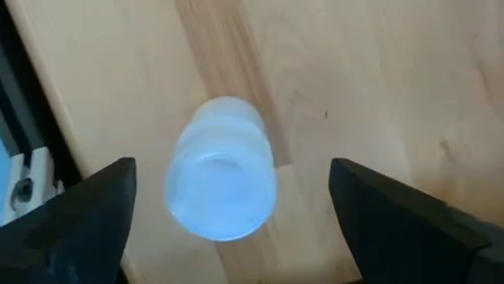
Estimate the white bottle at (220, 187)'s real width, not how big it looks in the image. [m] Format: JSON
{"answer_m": 0.030}
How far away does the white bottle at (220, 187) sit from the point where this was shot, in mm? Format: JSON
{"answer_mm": 101}
